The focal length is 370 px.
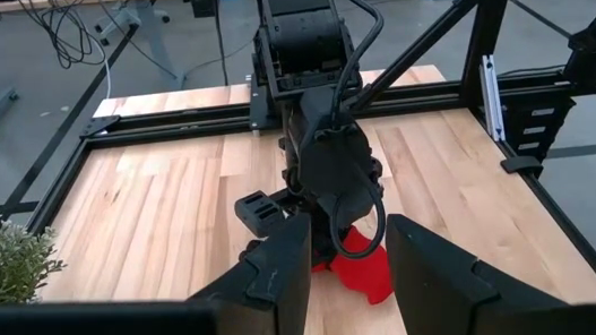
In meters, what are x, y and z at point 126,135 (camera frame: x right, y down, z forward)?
(-0.323, -0.061, 0.706)

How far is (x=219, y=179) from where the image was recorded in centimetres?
61.1

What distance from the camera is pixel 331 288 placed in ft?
1.46

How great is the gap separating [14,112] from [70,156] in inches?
98.48

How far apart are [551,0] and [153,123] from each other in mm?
4184

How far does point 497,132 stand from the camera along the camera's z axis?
630 mm

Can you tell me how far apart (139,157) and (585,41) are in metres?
0.85

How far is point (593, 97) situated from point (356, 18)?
204.7 cm

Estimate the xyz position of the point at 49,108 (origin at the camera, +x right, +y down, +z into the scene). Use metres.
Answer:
(-1.720, -0.411, 2.610)

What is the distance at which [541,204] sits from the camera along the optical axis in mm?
511

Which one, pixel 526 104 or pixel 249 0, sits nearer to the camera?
pixel 526 104

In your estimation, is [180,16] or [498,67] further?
[180,16]

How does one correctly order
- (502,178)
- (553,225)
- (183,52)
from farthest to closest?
(183,52) → (502,178) → (553,225)

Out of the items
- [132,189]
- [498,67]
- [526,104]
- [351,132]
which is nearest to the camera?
[351,132]

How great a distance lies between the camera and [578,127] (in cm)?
196.2

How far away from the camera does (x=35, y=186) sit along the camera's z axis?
2.01 meters

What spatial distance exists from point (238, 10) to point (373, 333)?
12.883 ft

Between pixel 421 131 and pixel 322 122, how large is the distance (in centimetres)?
43.9

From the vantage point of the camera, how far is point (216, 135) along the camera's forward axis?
706 millimetres

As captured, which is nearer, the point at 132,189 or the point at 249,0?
the point at 132,189

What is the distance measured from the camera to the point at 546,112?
71.6cm

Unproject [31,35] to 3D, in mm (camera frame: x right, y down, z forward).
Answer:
(-2568, -1270, 3643)

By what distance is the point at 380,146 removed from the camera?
0.64 m
